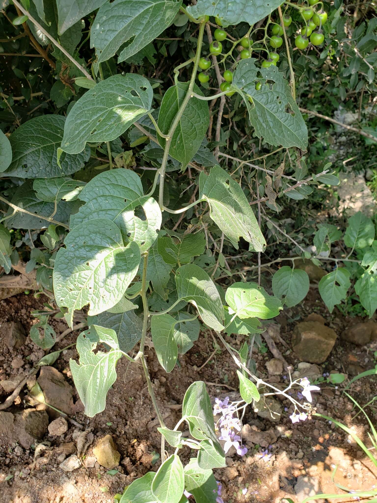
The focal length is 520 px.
(1) What is the true 3D distance from the leaf with holes at x=93, y=267 to the hairy green stem at x=179, y=116? [cm]
Solution: 13.0
(2) Roughly how much farther back than point x=234, y=226 is the flower cluster at x=229, y=425? [cm]
Solution: 11.2
(3) Which is at a greater distance from the camera, point x=222, y=182 or point x=103, y=428?
Solution: point x=103, y=428
(4) So how far is the flower cluster at x=229, y=425 from point x=234, y=226? [cm]
Solution: 21.2
(5) From this vantage point, how far off is the leaf with holes at x=93, y=267? [cm]
Solution: 34.7
(6) Is the distance from the camera to point x=2, y=381 greater than the distance to the hairy green stem at x=179, y=116?
Solution: Yes.
(7) Judging from the image, how far is point x=222, y=182 from point x=2, y=381? [cm]
Solution: 42.0
